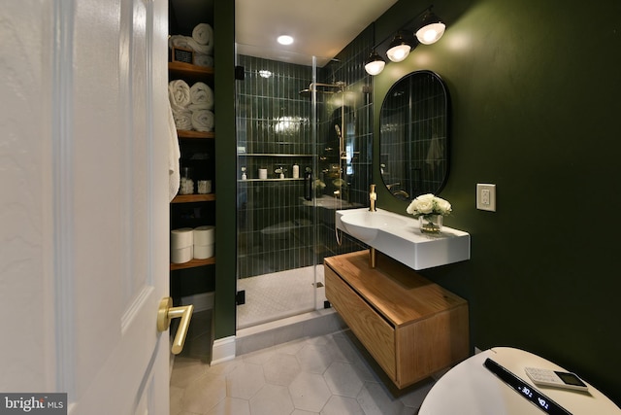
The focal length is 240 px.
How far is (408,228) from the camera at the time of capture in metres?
1.57

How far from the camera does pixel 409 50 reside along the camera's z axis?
1.66 m

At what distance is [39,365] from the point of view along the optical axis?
229 millimetres

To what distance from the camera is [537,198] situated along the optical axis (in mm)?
1082

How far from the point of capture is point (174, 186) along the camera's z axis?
1354mm

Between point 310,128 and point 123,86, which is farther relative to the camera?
point 310,128

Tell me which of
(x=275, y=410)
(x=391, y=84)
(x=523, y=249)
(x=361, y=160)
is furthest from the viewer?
(x=361, y=160)

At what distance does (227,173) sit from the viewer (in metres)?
1.66

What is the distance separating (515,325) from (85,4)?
1.78 metres

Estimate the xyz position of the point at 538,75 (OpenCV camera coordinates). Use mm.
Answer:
(1015, -589, 1065)

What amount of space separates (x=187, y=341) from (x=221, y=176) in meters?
1.38

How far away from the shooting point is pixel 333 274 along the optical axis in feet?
6.22

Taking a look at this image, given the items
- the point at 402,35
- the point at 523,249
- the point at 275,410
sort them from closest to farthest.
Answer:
1. the point at 523,249
2. the point at 275,410
3. the point at 402,35

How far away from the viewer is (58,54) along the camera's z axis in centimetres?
25

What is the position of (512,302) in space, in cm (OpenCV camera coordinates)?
(101, 48, 120)

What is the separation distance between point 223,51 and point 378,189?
160 centimetres

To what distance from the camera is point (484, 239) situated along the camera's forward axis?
4.31 ft

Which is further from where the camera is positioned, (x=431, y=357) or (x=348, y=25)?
(x=348, y=25)

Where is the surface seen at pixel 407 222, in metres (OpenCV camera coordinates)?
(0.72, 0.11, 1.79)

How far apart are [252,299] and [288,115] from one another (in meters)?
1.93

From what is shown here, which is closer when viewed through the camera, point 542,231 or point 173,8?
point 542,231

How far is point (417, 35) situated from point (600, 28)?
79cm

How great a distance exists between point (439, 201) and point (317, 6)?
69.1 inches
